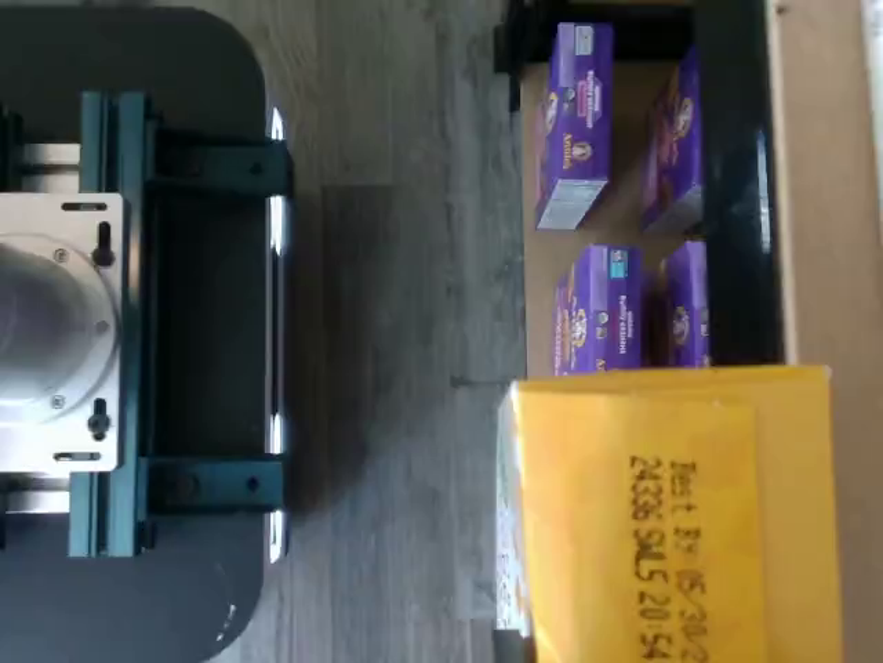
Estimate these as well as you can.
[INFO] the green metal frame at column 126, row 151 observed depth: 583 mm
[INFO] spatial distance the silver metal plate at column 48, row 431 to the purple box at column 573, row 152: 462 mm
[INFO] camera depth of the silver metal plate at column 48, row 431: 554 mm
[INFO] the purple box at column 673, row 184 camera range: 789 mm
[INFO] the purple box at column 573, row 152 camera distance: 718 mm
